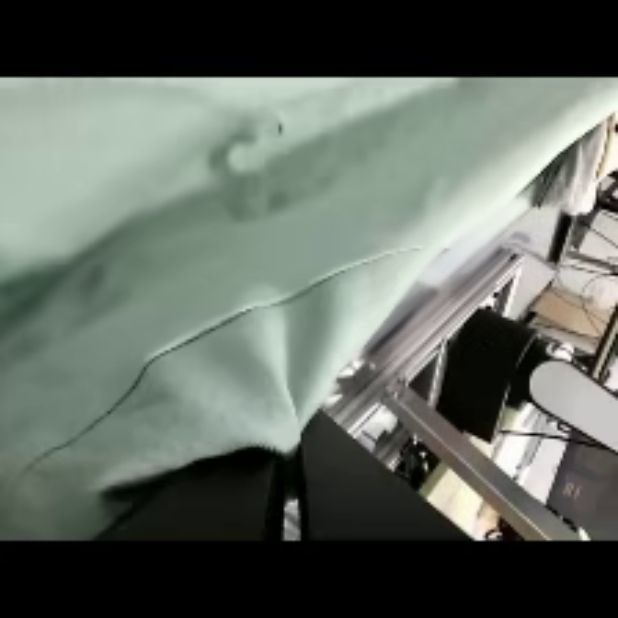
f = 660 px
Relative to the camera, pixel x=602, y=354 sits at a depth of 273 cm.
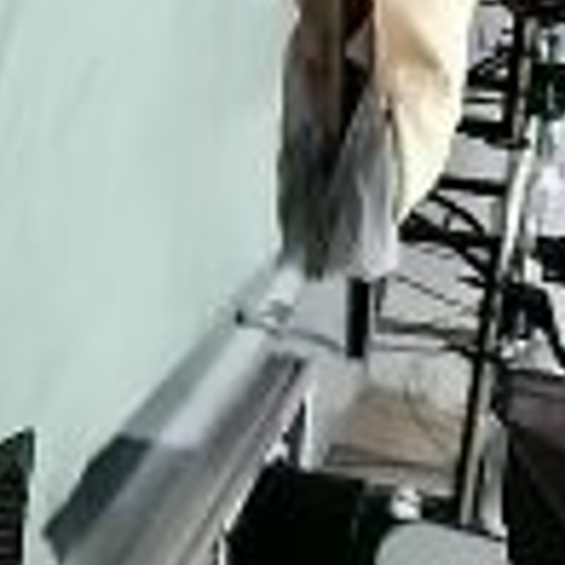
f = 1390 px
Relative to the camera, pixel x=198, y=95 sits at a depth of 65 cm.
